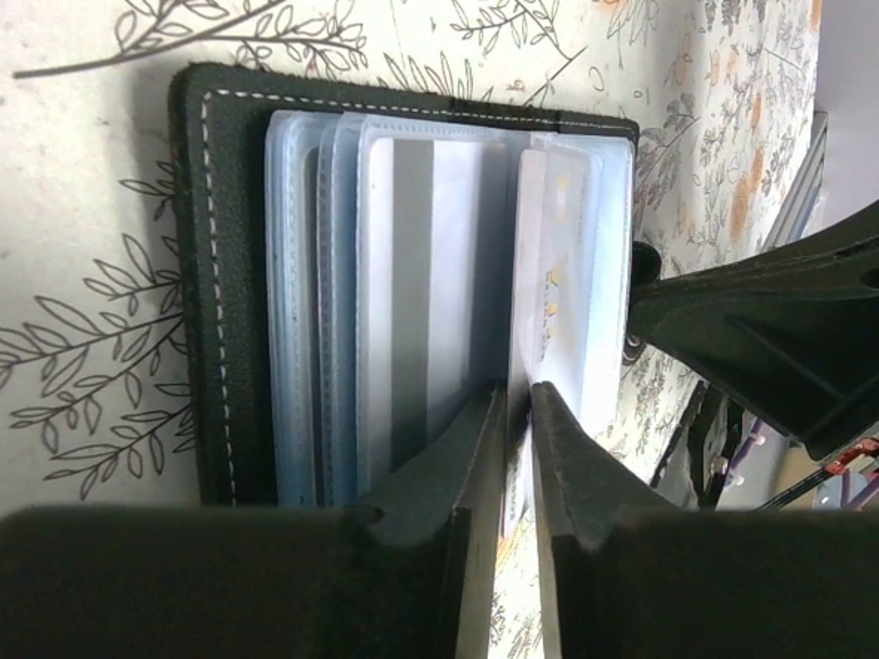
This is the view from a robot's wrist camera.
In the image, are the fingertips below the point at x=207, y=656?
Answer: No.
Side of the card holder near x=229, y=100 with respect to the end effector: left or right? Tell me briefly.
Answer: Left for the card holder near x=229, y=100.
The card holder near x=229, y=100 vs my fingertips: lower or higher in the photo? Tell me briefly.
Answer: In the photo, the card holder near x=229, y=100 appears higher than the fingertips.
